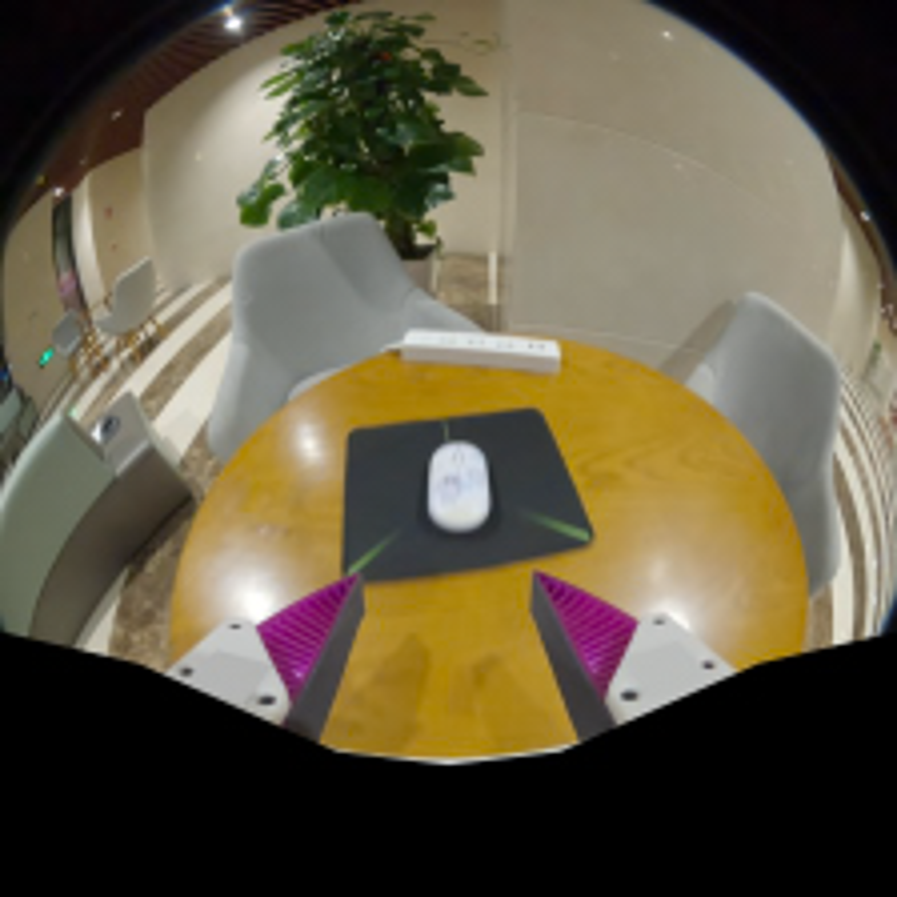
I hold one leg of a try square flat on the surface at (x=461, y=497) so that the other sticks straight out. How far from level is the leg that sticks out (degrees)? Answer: 84 deg
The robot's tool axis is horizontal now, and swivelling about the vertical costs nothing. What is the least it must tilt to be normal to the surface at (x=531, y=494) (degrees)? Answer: 90 deg
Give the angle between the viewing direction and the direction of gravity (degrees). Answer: 41 deg
